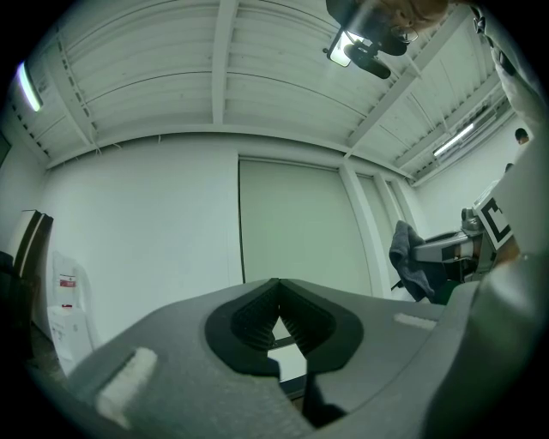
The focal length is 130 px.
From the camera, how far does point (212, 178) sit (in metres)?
1.073

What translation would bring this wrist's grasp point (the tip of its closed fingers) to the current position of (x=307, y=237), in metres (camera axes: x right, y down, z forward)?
(0.334, 0.157, 1.158)

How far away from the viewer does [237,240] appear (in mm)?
954

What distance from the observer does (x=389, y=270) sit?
4.723ft

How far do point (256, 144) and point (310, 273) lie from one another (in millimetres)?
1459

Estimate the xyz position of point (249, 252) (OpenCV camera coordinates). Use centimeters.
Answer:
(-21.1, 30.7, 108.1)

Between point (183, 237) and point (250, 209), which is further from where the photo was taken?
point (250, 209)

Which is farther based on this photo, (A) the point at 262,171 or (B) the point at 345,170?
(B) the point at 345,170

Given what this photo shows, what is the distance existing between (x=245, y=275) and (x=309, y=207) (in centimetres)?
94.9

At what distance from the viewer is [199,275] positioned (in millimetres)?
787

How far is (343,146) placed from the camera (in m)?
1.514

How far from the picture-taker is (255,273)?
3.377 ft

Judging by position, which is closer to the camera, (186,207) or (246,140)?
(186,207)

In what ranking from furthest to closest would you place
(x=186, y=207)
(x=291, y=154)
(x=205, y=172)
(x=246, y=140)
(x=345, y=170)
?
(x=345, y=170), (x=291, y=154), (x=246, y=140), (x=205, y=172), (x=186, y=207)

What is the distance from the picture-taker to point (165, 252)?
0.763 m

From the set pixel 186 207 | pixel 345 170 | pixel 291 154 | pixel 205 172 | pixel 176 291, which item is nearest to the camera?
pixel 176 291

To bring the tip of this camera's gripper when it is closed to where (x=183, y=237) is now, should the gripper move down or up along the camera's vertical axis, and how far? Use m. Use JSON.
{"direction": "down", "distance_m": 0.096}

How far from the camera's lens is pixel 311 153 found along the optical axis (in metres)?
1.504

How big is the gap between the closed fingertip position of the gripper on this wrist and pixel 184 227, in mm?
1026

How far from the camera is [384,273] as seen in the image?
1.220 m

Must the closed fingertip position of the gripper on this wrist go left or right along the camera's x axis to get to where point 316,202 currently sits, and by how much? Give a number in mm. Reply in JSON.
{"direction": "right", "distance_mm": 498}

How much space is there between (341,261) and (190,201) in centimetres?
159.1

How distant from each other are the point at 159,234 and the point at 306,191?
148.9 cm

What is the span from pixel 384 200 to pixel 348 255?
1.475 m

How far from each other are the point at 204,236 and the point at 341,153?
206.0 cm

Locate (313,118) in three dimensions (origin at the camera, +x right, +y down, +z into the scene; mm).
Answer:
(475, -1176, 1284)

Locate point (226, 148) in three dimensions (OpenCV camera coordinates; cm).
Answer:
(-49.5, -72.6, 123.1)
